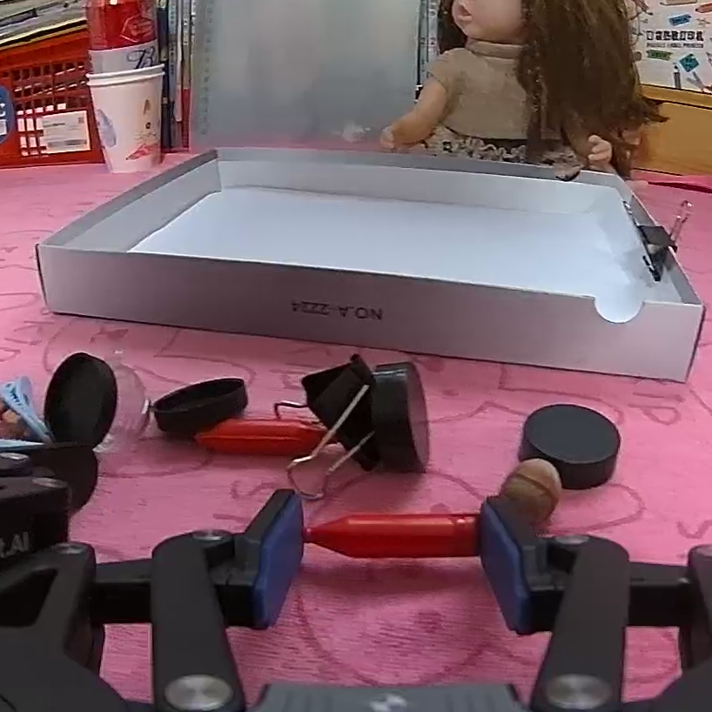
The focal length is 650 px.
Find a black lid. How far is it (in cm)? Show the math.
Location: (574, 439)
Edges: (522, 437), (617, 456)
Size in pixels = sqrt((617 - 522)^2 + (456 - 437)^2) = 97 px
True size ≈ 3.2 cm
Depth = focal length * true size / size in pixels = 650 * 3.2 / 97 = 21.4 cm
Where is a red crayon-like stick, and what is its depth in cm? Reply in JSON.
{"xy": [356, 536], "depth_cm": 15.5}
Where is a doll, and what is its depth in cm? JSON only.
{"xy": [530, 77], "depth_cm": 47.0}
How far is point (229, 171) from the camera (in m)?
0.479
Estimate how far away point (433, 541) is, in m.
0.156
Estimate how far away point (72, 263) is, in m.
0.276
